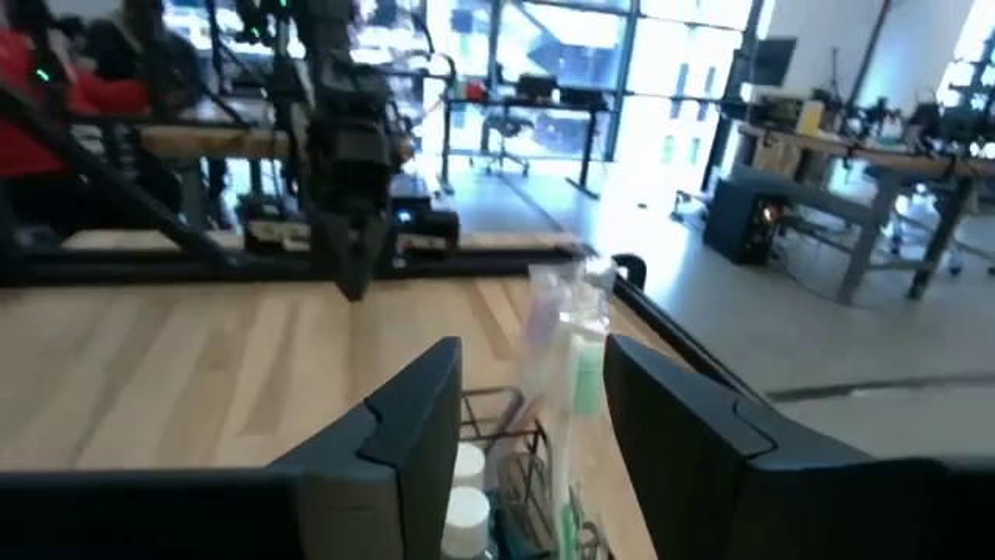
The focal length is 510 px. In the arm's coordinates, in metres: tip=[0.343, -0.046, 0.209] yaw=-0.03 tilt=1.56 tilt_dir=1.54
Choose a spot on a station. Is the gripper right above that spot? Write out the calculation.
Station: at (506, 498)
Where the gripper would land: below the picture
Offset right in the picture ≈ 0.003 m
Offset up in the picture ≈ 0.099 m
Picture right, in the arm's axes = (cos(yaw), sin(yaw)) = (cos(-0.03), sin(-0.03)) = (1.000, -0.030)
Picture up, in the arm's axes = (-sin(yaw), cos(yaw)) = (0.030, 1.000)
Move = offset right × picture right + offset up × picture up = 0.003 × (1.000, -0.030) + 0.099 × (0.030, 1.000) = (0.006, 0.099) m
Goal = tip + move = (0.343, -0.046) + (0.006, 0.099) = (0.349, 0.053) m
Distance to move = √(0.006² + 0.099²) = 0.099 m
Lined up (within 0.02 m)? 0.099 ≥ 0.02, so no
